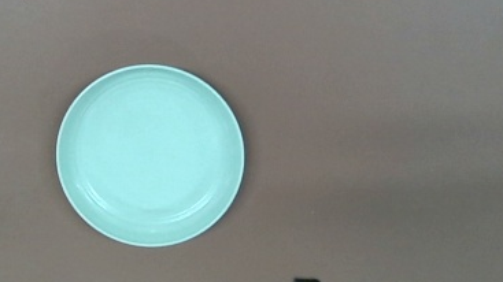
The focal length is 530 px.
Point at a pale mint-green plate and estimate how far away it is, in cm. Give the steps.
Location: (150, 141)
Endpoints: (56, 155), (243, 155)
Apparent size = 243 − 56 = 187 px
True size ≈ 19.8 cm
Distance = focal length × true size ÷ apparent size = 530 × 19.8 ÷ 187 = 56.1 cm
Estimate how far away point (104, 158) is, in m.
0.581
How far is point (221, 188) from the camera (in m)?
0.573
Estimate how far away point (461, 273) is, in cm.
59.4
